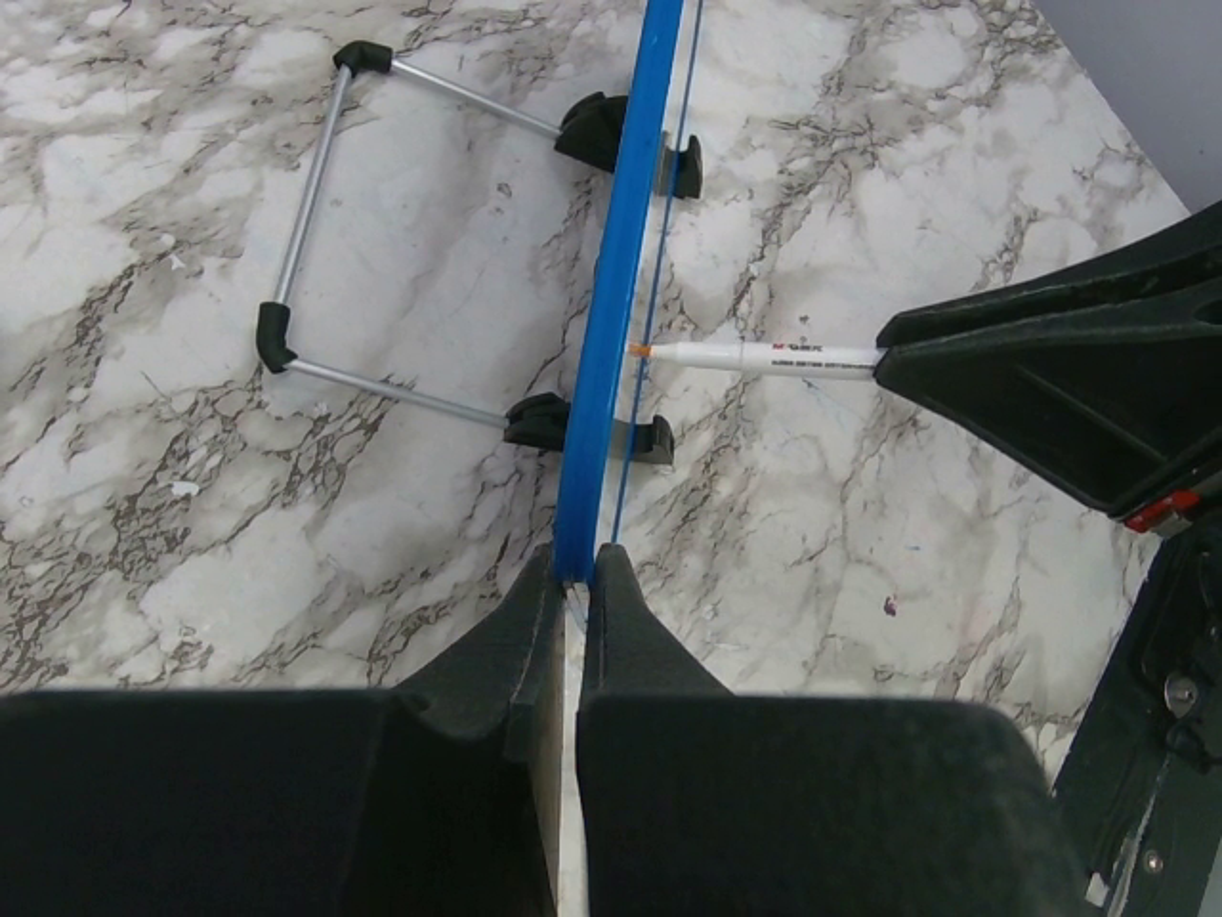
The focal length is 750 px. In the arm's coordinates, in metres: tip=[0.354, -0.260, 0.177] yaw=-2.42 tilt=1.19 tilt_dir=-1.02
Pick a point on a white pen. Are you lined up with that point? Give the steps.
White pen: pixel (812, 362)
Spot straight below the gripper: (442, 620)
Offset right in the image ≈ 0.085 m
Offset up in the image ≈ 0.071 m
Image right, in the arm's axes = (cos(yaw), sin(yaw)) = (cos(-2.42), sin(-2.42)) = (-0.751, -0.661)
Image up, in the arm's axes = (-sin(yaw), cos(yaw)) = (0.661, -0.751)
Move = offset right × image right + offset up × image up = 0.085 × (-0.751, -0.661) + 0.071 × (0.661, -0.751) = (-0.017, -0.110) m
Goal = tip + move = (0.354, -0.260) + (-0.017, -0.110) = (0.337, -0.370) m
Length of the move = √((-0.017)² + (-0.110)²) = 0.111 m
Lined up (within 0.02 m)? 0.111 ≥ 0.02, so no
